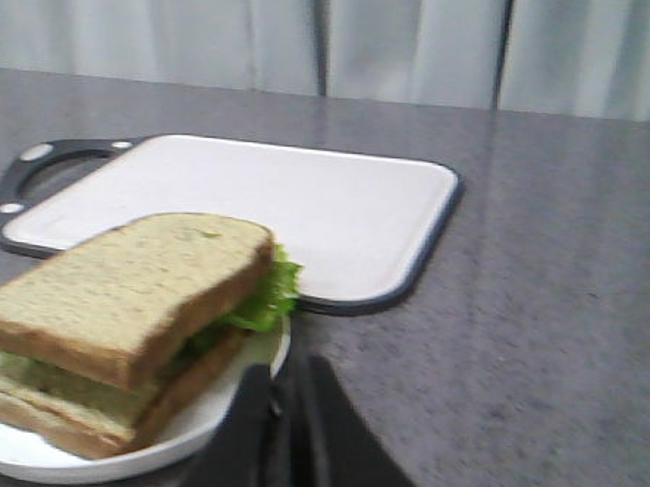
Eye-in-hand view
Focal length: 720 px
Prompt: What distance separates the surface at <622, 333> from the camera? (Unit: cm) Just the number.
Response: 42.4

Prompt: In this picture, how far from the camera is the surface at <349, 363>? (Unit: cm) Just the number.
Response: 39.8

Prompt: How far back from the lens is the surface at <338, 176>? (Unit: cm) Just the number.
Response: 61.0

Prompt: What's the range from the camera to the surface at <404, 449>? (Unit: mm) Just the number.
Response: 342

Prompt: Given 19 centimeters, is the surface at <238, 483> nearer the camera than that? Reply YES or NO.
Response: YES.

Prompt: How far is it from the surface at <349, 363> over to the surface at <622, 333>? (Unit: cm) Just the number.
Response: 15.6

